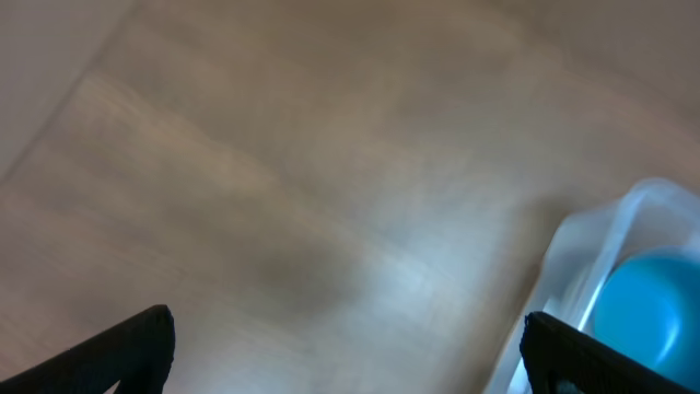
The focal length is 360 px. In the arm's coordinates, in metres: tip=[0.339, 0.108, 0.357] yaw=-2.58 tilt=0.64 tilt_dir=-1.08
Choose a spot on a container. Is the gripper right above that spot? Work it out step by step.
Container: at (645, 222)
Where the gripper would land: (335, 275)
Offset right in the image ≈ 0.329 m
Offset up in the image ≈ 0.060 m
Image right, in the arm's axes = (cos(yaw), sin(yaw)) = (cos(-2.58), sin(-2.58)) = (-0.846, -0.533)
Image up, in the arm's axes = (-sin(yaw), cos(yaw)) = (0.533, -0.846)
Move = offset right × image right + offset up × image up = 0.329 × (-0.846, -0.533) + 0.060 × (0.533, -0.846) = (-0.246, -0.226) m
Goal = tip + move = (0.339, 0.108) + (-0.246, -0.226) = (0.093, -0.118) m
Length of the move = √((-0.246)² + (-0.226)²) = 0.334 m
Lined up (within 0.02 m)? 0.334 ≥ 0.02, so no
